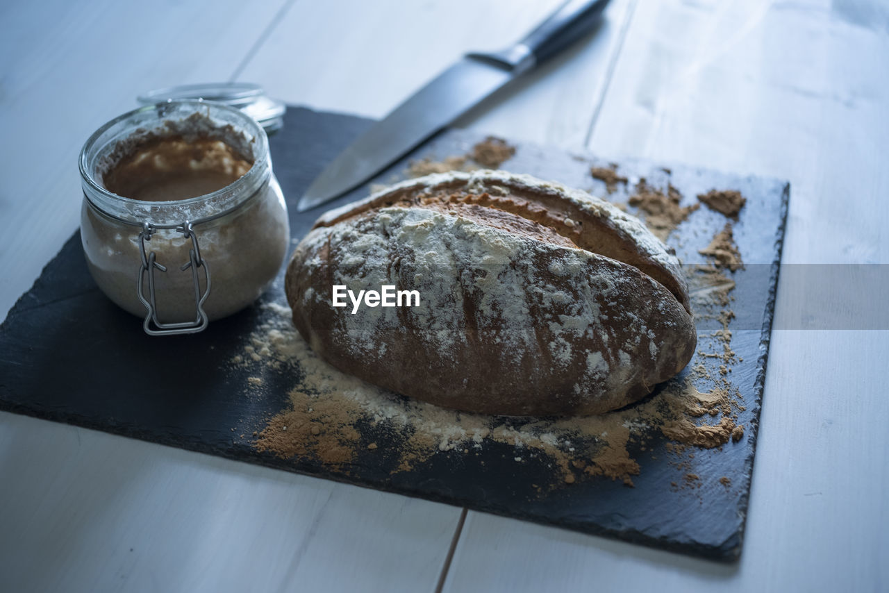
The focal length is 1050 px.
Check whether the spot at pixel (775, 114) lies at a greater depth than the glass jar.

Yep

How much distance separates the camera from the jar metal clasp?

The distance between the lens and the jar metal clasp is 50.8 centimeters.

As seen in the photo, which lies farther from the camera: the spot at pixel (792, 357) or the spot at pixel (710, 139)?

Between the spot at pixel (792, 357) and the spot at pixel (710, 139), the more distant from the lens is the spot at pixel (710, 139).

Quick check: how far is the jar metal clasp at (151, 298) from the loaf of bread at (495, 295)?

Between the jar metal clasp at (151, 298) and the loaf of bread at (495, 295), the distance is 16.7 centimeters.

